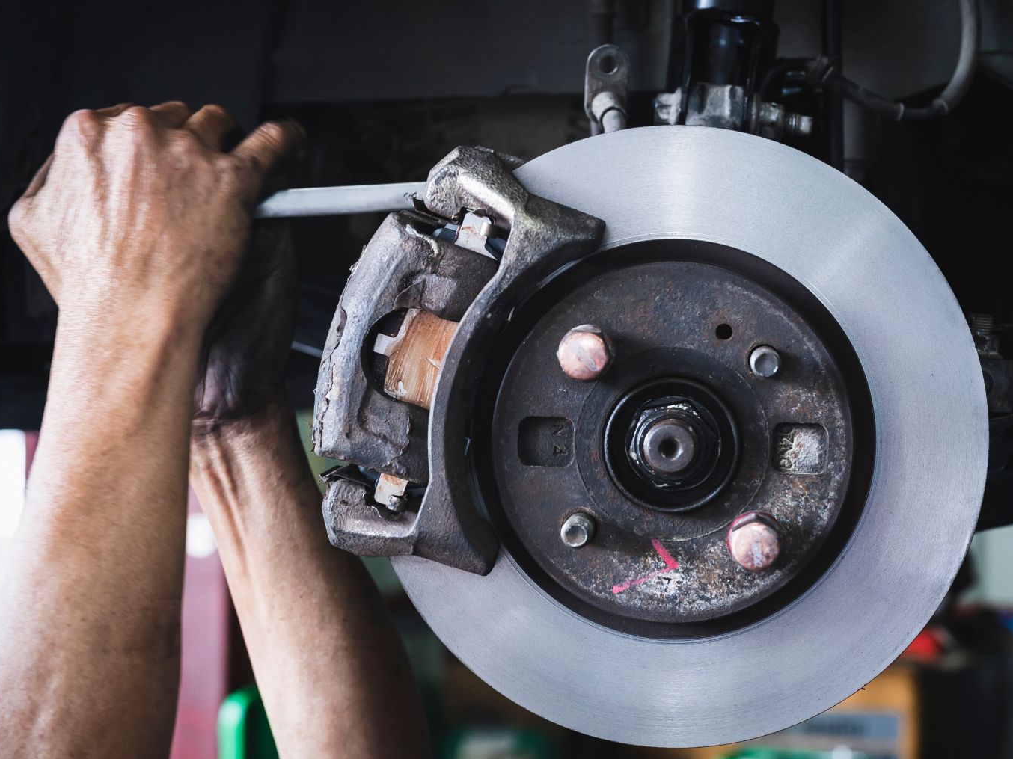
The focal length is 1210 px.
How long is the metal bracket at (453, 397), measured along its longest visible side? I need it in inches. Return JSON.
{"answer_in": 6.7}
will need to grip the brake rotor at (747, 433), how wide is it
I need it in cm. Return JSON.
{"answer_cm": 25.2}
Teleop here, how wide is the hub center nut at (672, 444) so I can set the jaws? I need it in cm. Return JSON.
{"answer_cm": 3.6}
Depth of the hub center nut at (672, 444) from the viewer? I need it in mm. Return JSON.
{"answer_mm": 475}
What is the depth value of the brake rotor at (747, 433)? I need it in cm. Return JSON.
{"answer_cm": 49.4}
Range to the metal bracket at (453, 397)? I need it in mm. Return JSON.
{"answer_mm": 490}
